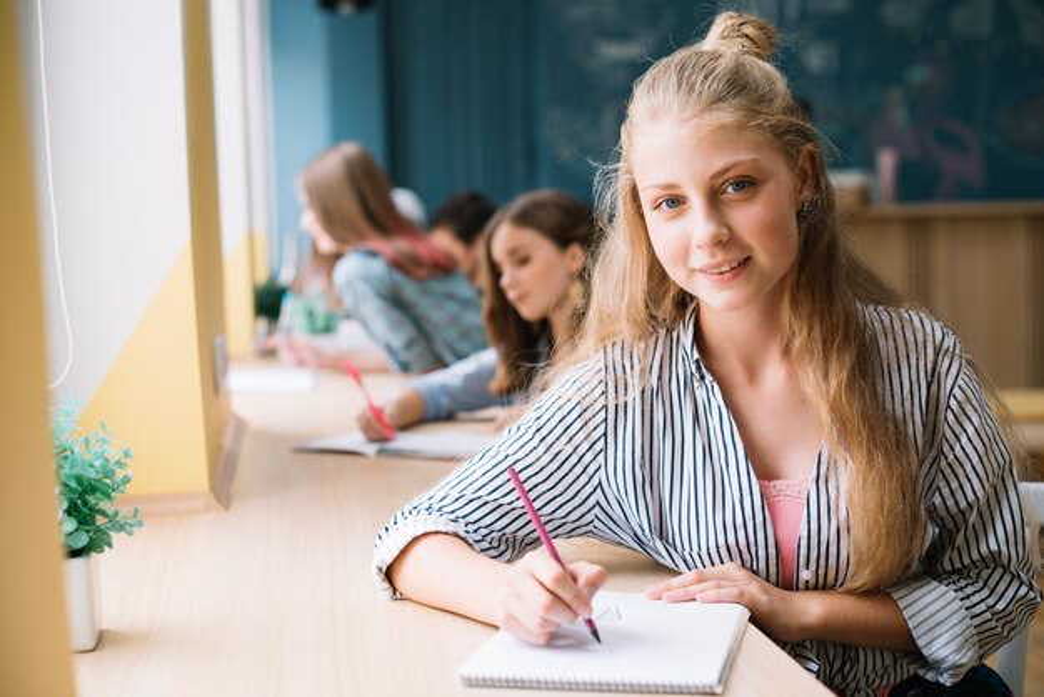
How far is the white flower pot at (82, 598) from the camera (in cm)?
115.8
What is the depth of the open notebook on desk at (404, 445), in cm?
212.7
